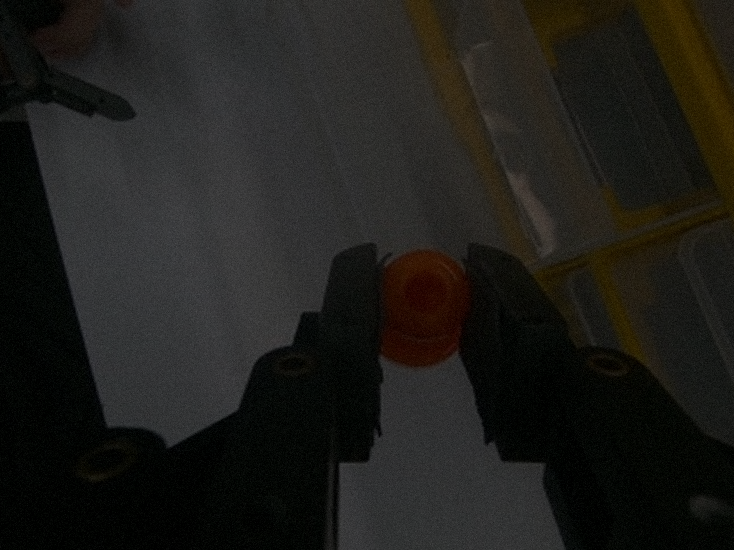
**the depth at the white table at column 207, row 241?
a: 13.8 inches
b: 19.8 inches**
a

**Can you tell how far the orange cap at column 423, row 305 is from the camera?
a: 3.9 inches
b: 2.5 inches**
a

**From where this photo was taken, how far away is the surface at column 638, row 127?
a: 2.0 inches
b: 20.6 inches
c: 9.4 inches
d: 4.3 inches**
c

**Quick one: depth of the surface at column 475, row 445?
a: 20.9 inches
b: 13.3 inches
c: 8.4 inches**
b

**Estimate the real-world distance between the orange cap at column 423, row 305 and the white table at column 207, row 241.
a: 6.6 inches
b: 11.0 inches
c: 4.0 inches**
b

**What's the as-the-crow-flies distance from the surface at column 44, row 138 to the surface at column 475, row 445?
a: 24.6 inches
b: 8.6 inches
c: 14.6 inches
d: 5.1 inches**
c

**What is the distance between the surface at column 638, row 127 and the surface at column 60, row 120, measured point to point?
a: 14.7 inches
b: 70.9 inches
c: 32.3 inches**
a

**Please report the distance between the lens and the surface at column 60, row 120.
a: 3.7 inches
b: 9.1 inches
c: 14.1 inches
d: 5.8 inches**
c

